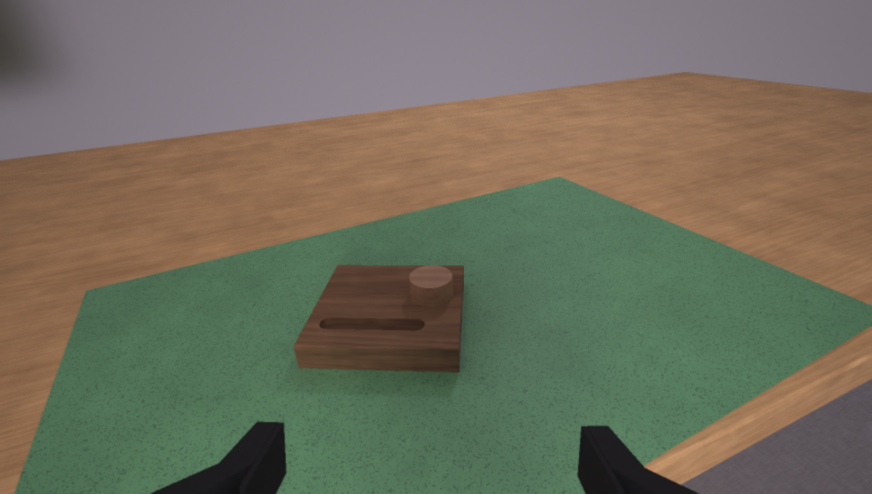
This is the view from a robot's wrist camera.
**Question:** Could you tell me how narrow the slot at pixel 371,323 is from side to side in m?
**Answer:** 0.012

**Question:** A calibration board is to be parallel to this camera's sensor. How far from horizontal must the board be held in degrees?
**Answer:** 62

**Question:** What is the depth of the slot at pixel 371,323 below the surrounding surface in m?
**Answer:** 0.005

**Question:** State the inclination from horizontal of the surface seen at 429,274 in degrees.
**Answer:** 0

